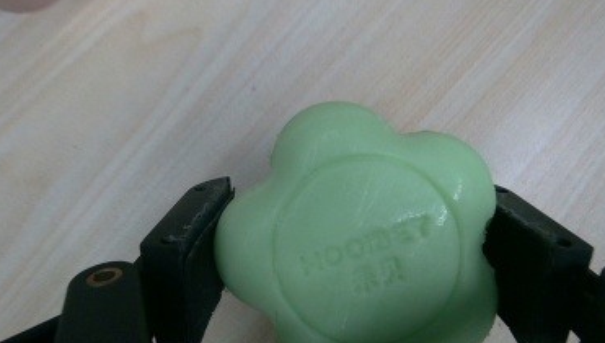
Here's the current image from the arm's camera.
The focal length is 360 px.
Operator: How far off is pixel (77, 270) from whoever took this picture (inches)?
Robot: 5.2in.
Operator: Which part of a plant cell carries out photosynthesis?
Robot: The chloroplast
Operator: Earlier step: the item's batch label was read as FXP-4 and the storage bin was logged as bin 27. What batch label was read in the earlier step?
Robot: FXP-4
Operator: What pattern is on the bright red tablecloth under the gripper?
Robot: There is no red tablecloth; the surface is pale with a wood-grain look.
Operator: camera to pixel (592, 20) distance pls
(in inches)
Robot: 5.4in.
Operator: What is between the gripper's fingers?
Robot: The gripper has a light green, flower-shaped item between its fingers.
Operator: Depth to pixel (325, 124), please. (in inches)
Robot: 3.0in.
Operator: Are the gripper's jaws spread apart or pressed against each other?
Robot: Spread apart
Operator: Please report the distance between the lens and the green flower-shaped soap @ (361, 245). (in inches)
Robot: 2.8in.
